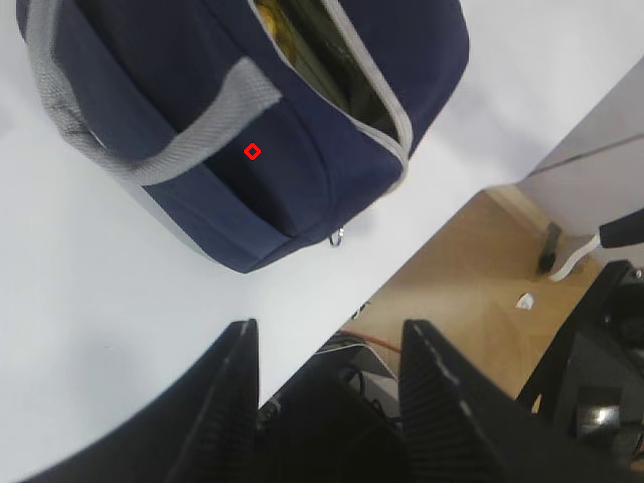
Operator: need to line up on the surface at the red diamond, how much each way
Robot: Jog 3.9 cm to the left and 2.1 cm up.
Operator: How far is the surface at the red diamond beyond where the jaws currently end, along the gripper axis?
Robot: I'd say 14.7 cm.
